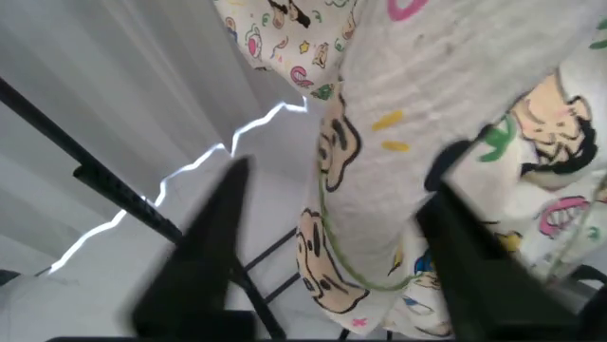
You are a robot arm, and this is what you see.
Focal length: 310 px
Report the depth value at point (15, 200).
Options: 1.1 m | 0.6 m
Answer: 1.1 m
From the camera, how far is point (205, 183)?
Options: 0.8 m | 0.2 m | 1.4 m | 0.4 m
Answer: 1.4 m
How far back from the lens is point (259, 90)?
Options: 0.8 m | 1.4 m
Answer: 1.4 m
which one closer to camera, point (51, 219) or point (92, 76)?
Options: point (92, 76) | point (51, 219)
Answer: point (92, 76)
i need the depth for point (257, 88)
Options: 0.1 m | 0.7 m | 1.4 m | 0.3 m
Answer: 1.4 m
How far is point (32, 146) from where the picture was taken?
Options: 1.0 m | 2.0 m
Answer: 1.0 m
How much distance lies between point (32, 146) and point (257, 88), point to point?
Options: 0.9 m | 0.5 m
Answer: 0.9 m
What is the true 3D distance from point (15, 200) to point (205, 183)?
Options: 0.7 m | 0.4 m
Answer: 0.7 m
